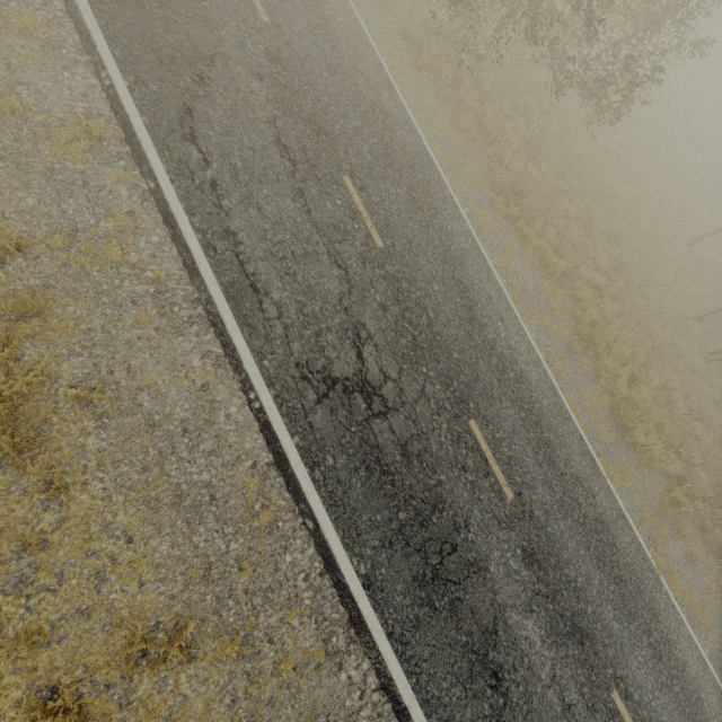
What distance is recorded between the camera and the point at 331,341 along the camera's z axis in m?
6.39

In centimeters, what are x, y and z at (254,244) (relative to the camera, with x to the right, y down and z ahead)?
(-185, -203, 626)

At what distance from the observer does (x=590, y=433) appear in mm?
9680

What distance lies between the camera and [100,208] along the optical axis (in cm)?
539

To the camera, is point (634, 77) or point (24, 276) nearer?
point (24, 276)

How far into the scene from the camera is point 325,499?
5520 mm

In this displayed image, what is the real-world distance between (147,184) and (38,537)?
5126 mm

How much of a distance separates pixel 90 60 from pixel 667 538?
16.8 m

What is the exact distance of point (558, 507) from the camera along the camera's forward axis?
7938mm

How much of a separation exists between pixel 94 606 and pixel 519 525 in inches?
272

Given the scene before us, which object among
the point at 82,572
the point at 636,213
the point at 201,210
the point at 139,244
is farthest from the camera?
the point at 636,213

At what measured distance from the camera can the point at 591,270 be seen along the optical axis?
12234 mm

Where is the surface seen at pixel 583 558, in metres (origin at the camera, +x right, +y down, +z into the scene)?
(4.82, 4.28, 7.81)

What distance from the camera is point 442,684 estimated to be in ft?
18.0

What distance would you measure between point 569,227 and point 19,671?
17.1 metres

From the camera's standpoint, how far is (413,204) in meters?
8.79

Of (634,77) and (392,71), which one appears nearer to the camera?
(392,71)

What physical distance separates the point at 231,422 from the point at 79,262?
3.03 metres

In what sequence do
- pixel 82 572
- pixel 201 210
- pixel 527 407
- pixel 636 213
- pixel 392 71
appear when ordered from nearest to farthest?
pixel 82 572 → pixel 201 210 → pixel 527 407 → pixel 392 71 → pixel 636 213

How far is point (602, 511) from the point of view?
8758 mm

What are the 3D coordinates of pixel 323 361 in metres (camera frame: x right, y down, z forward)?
(-0.65, 0.01, 6.20)

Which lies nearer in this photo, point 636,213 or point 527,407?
point 527,407
